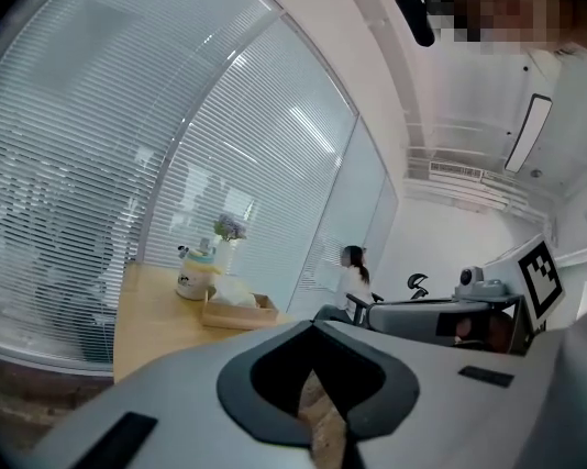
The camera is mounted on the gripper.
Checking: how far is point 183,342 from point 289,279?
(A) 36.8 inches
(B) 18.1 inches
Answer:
A
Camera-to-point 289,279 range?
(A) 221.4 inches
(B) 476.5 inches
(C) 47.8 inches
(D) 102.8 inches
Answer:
C
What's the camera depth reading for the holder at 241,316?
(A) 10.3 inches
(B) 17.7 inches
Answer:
B
